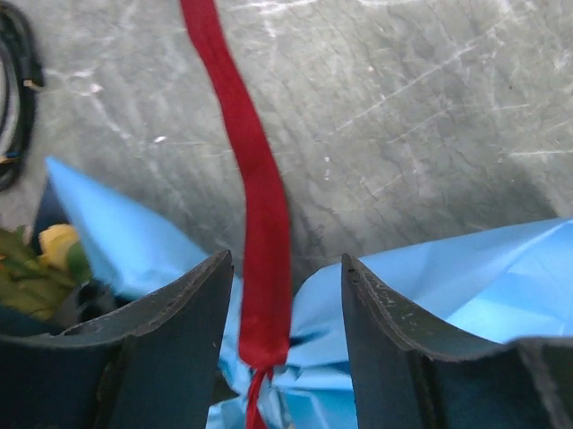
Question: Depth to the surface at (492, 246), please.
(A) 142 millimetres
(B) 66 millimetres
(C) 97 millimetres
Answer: (A) 142 millimetres

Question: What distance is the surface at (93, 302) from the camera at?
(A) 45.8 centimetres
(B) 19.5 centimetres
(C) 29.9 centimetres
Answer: (B) 19.5 centimetres

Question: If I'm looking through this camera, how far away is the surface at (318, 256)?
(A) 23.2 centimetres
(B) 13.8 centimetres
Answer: (A) 23.2 centimetres

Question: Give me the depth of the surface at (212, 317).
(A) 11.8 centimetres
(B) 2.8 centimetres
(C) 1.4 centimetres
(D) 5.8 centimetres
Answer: (A) 11.8 centimetres

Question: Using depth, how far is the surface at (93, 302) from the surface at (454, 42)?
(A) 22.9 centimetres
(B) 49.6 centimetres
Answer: (A) 22.9 centimetres

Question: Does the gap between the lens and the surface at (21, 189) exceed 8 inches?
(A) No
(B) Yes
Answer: (B) Yes

